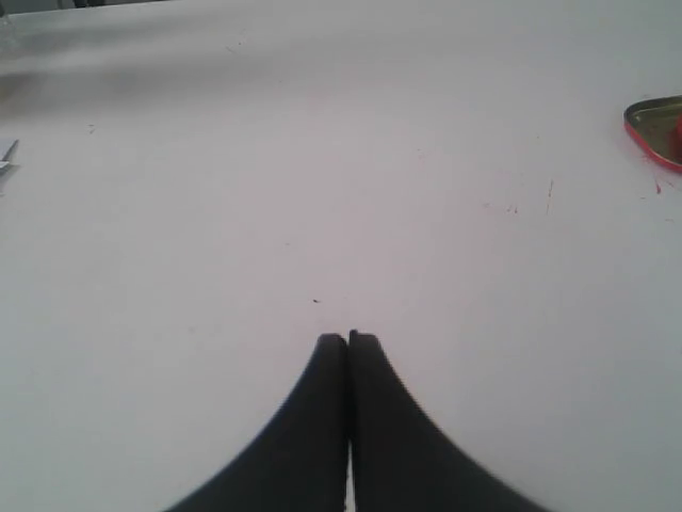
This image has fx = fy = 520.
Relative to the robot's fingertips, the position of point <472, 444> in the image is lower.
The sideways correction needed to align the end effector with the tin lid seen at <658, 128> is 226 millimeters to the right.
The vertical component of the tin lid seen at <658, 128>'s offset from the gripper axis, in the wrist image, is 8 millimeters up.
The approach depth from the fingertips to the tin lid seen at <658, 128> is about 280 millimeters.
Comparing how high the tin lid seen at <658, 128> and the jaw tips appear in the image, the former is higher.
